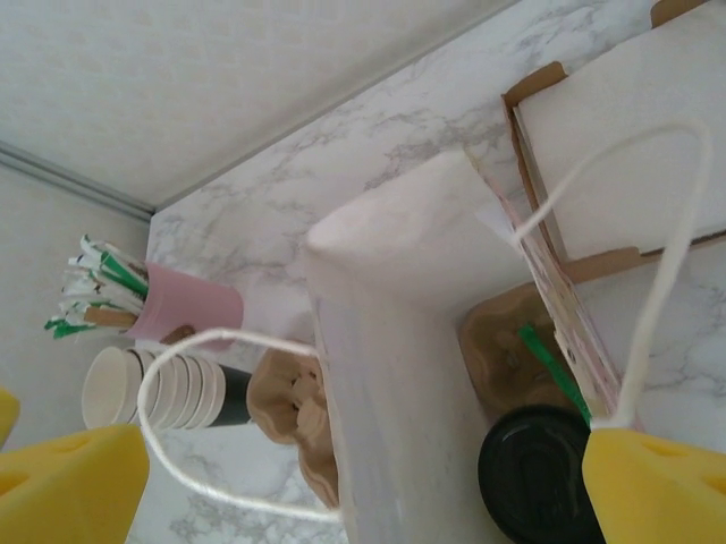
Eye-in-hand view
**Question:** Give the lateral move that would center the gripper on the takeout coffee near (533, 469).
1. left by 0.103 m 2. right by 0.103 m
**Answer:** 2

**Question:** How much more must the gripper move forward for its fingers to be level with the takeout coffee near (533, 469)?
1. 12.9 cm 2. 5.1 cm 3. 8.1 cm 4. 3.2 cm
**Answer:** 1

